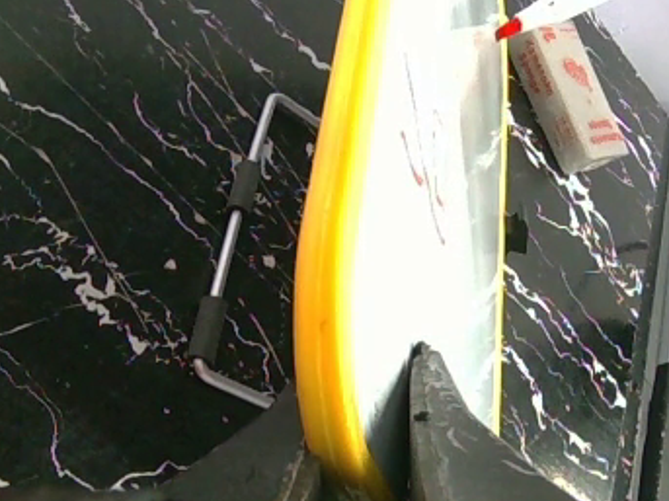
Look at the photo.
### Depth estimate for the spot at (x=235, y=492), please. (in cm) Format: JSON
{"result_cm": 8.2}

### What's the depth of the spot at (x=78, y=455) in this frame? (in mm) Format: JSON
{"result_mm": 249}

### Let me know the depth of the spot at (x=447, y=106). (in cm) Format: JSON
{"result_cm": 17.0}

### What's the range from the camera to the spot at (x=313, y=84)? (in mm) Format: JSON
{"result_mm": 397}

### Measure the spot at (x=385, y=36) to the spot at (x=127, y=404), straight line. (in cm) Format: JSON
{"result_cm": 19.1}

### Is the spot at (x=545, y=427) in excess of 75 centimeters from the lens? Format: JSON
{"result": false}

